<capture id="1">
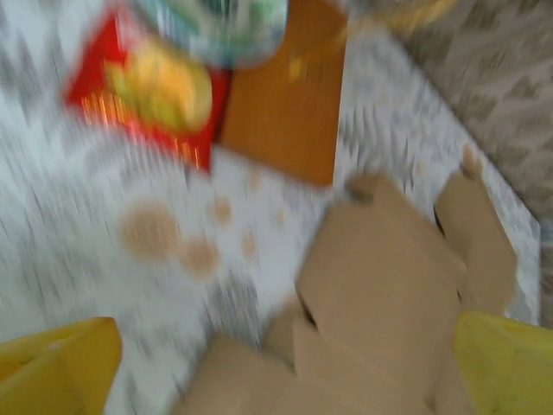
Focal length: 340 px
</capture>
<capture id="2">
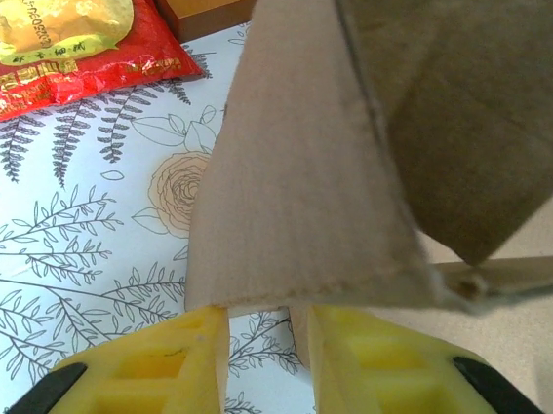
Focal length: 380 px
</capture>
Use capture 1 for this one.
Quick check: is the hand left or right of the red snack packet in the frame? Right
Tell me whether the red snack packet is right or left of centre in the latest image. Left
